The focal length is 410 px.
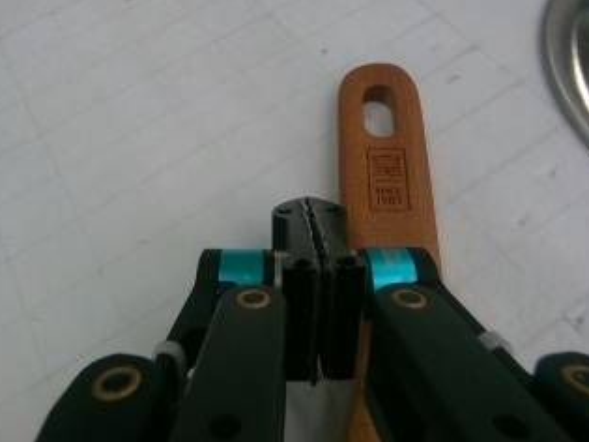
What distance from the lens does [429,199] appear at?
0.366 feet

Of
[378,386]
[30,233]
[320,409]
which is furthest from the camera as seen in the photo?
[30,233]

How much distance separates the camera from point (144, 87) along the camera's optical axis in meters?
0.142

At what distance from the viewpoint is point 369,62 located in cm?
14.3

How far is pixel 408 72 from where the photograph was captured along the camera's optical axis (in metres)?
0.141

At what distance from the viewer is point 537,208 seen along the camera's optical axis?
0.118 meters

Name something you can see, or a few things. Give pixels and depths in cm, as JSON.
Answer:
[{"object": "wooden handle", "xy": [384, 163], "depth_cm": 11.6}]

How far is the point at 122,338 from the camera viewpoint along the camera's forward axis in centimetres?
10.5

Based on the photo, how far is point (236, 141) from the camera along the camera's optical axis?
0.430 feet

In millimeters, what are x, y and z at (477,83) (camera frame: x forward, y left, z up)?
(138, -60, 45)

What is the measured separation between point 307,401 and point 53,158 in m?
0.111

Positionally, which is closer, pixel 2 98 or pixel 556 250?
pixel 556 250

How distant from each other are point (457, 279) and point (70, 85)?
14.6 cm

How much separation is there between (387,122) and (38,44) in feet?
0.458

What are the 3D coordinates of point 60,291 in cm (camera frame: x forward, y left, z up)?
(11.1, 6.7, -2.0)

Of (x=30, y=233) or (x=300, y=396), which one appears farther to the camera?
(x=30, y=233)

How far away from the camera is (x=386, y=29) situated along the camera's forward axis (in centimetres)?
15.0

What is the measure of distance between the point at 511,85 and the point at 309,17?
0.244ft
